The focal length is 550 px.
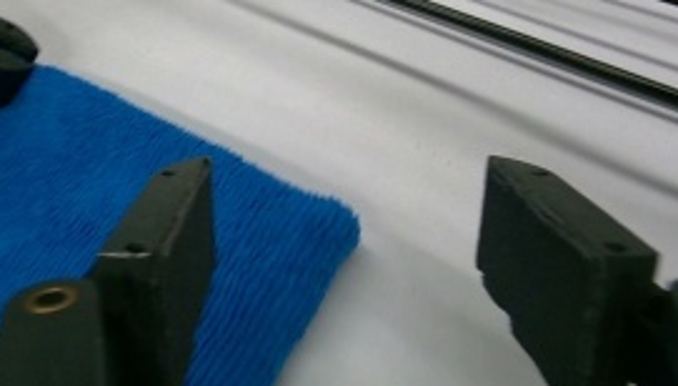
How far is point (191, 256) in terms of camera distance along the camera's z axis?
0.258 feet

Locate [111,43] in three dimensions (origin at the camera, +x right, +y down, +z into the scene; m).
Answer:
(-0.084, -0.055, 0.191)

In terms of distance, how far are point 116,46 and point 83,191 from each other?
72 mm

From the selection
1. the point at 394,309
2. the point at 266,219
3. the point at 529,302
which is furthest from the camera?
the point at 394,309

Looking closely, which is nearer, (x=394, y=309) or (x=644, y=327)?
(x=644, y=327)

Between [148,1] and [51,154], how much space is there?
8.0 cm

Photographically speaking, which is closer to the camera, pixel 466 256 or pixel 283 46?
pixel 466 256

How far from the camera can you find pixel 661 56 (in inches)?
6.37

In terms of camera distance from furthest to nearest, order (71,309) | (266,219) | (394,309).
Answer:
(394,309) → (266,219) → (71,309)

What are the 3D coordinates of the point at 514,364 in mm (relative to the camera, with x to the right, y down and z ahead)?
(38, 38, 125)

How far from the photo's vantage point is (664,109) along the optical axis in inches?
6.02

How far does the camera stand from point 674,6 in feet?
0.561

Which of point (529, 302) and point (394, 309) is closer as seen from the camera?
point (529, 302)

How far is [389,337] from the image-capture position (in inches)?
5.13

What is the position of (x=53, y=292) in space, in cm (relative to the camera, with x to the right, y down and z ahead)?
(-3.4, 1.2, 6.2)

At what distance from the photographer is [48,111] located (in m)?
0.160

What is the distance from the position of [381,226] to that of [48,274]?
83 millimetres

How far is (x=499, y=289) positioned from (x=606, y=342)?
24 mm

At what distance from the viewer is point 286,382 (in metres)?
0.128

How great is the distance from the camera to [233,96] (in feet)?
0.566

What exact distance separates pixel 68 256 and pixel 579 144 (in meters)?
0.135

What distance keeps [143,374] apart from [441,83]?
0.125 meters

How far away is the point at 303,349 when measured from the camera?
0.430ft
